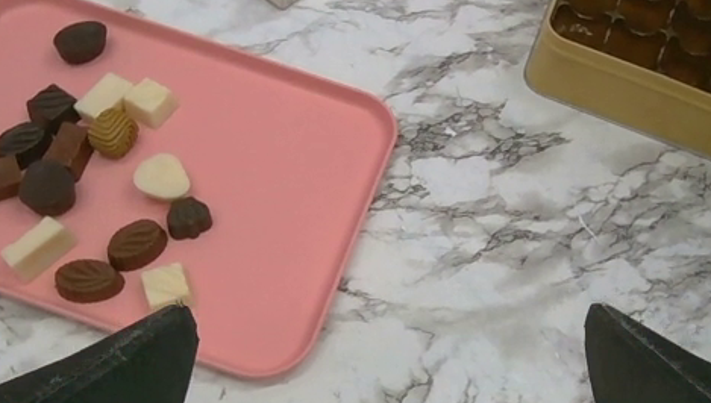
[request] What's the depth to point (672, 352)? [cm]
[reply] 10.5 cm
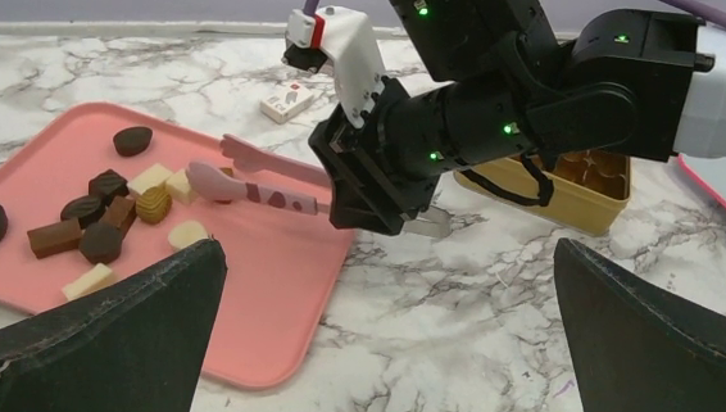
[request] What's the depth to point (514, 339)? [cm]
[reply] 48.7 cm
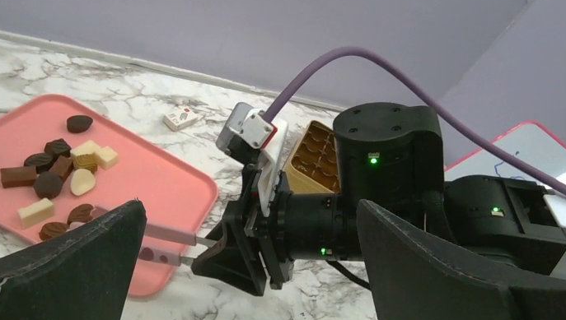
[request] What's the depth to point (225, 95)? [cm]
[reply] 75.2 cm
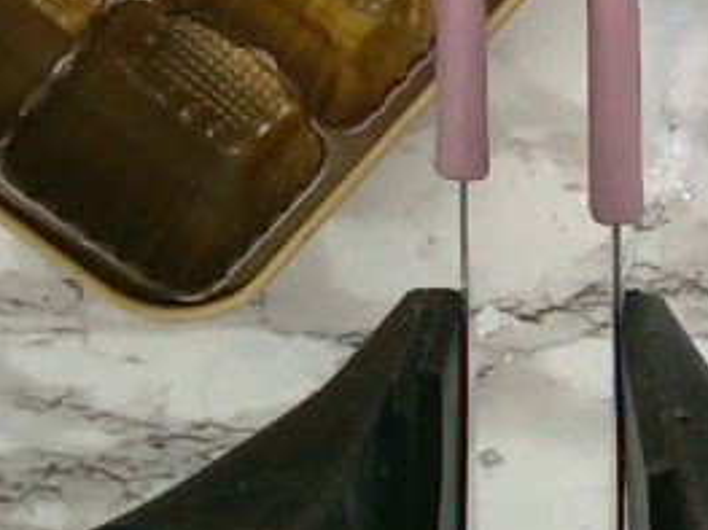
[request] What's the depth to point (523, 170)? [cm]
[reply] 25.4 cm
